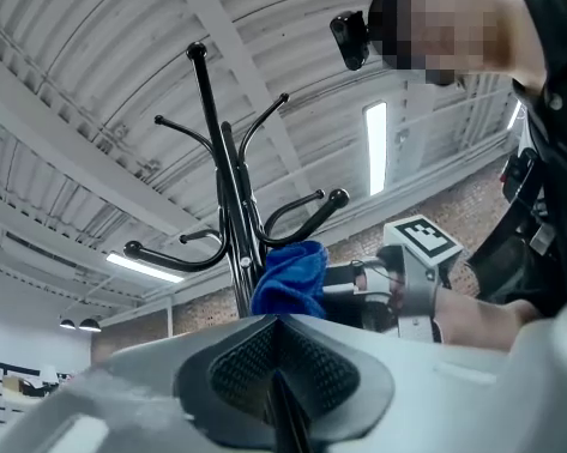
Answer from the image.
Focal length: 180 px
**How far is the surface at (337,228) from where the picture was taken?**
292.4cm.

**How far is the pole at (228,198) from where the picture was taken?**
20.8cm.

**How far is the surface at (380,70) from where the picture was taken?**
137.6cm.

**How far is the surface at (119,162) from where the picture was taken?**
139.4cm.

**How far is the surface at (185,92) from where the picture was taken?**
116.9cm.

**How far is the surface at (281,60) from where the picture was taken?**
118.3cm.

